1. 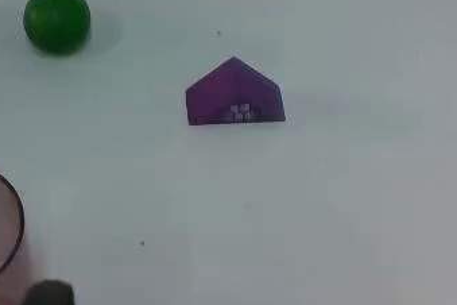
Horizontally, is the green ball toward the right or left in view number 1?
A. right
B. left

B. left

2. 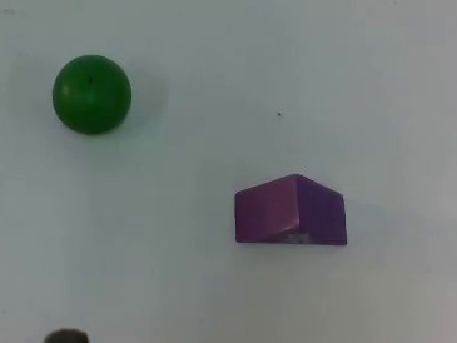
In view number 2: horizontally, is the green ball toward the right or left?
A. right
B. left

B. left

